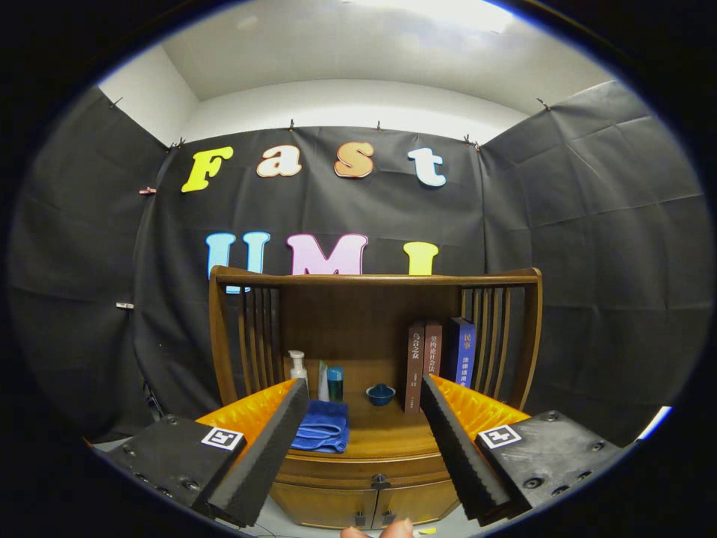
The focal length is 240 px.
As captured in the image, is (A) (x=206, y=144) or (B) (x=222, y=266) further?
(A) (x=206, y=144)

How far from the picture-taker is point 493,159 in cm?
109.0

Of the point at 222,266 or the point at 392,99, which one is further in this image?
the point at 392,99

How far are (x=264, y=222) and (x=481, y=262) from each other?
1020 millimetres

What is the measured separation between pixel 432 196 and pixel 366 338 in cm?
83.1

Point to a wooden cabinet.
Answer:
[367, 493]

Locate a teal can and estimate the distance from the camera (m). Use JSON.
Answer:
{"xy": [334, 382], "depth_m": 0.515}

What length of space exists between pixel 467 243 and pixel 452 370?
0.757 meters

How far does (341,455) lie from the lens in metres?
0.320

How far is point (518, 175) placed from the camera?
92.5 cm

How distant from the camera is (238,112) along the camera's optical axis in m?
1.158

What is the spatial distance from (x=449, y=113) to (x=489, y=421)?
1.859 meters

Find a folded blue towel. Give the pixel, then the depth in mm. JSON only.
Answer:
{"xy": [323, 426], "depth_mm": 360}

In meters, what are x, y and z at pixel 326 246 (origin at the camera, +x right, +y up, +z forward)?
(-0.136, 0.106, 1.014)

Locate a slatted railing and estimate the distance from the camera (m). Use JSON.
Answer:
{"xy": [374, 278], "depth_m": 0.335}

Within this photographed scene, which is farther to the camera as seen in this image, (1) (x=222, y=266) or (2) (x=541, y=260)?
(2) (x=541, y=260)

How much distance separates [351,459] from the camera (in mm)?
306

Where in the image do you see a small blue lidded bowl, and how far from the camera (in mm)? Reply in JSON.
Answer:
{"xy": [380, 394], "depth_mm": 537}

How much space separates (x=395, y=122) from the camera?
47.67 inches

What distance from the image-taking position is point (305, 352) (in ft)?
2.116

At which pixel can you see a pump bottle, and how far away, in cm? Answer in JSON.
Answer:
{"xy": [297, 368], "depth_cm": 52.6}

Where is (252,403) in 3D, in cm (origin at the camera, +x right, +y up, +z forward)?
(-5.6, -7.9, 10.0)

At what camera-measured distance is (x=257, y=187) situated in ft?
3.397
